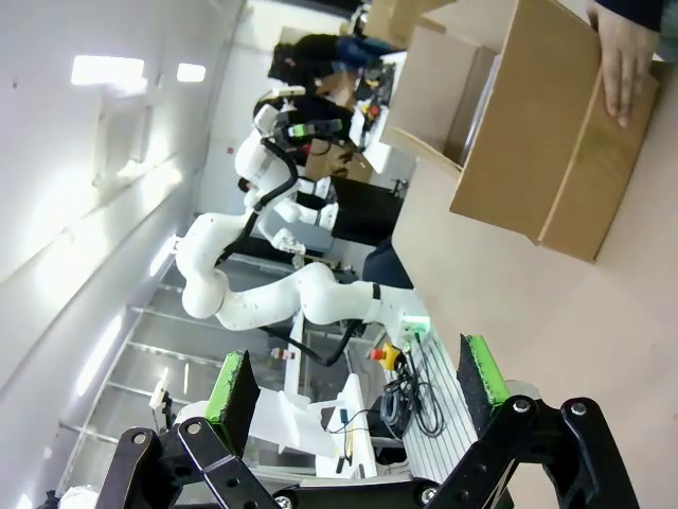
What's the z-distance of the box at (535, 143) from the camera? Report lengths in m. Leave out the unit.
0.349
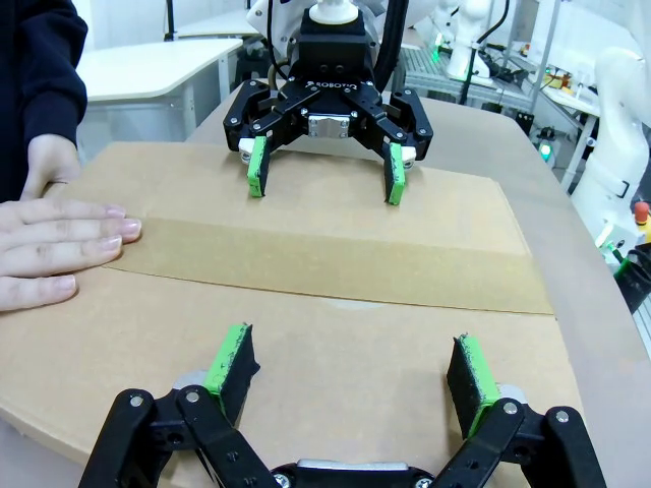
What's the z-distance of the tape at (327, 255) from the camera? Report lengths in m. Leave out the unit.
0.205
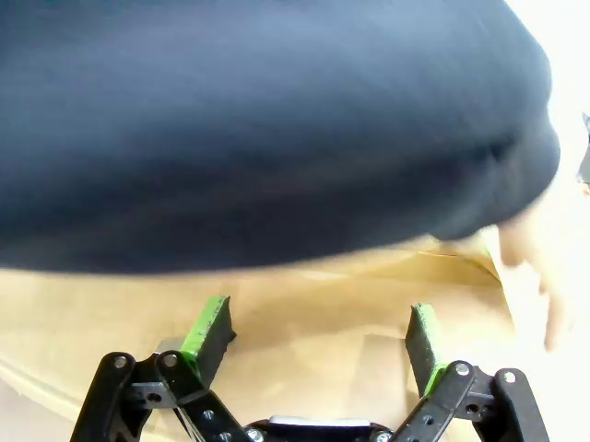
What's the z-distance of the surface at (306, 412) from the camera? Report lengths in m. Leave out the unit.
0.216
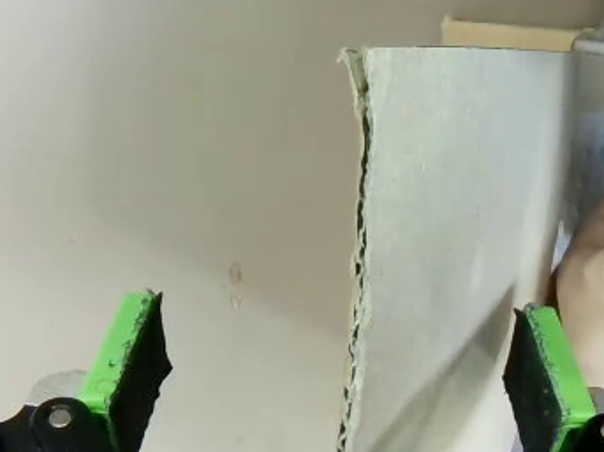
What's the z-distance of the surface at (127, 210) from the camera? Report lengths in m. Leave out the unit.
0.264
